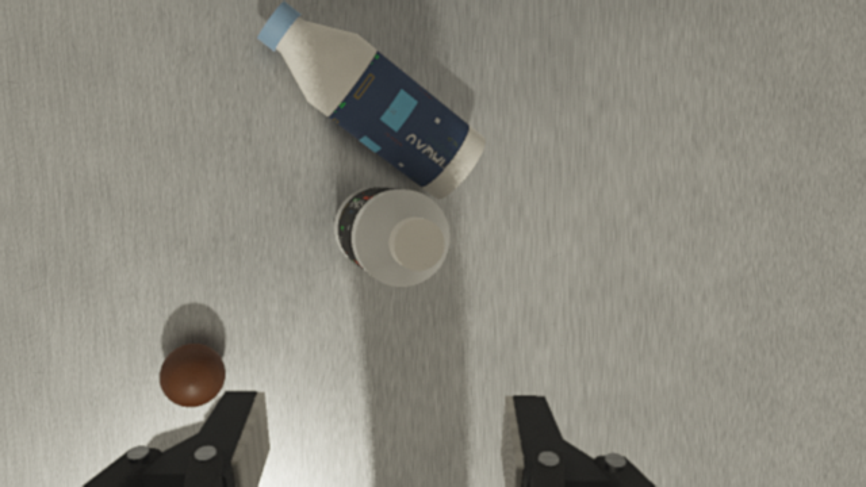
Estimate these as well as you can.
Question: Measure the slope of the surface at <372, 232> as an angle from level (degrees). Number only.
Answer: 55

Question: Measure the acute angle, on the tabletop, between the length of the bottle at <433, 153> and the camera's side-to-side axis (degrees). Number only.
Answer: 36

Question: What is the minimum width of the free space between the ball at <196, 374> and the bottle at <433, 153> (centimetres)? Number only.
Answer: 17.4

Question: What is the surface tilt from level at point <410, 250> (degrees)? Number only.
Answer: 0

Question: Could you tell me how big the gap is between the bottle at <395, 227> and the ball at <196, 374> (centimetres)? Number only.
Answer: 11.0

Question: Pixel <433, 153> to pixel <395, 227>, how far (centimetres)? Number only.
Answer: 8.6

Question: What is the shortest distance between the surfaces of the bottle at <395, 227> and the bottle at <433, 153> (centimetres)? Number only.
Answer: 1.1

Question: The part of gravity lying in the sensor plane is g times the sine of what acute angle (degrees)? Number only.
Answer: 18

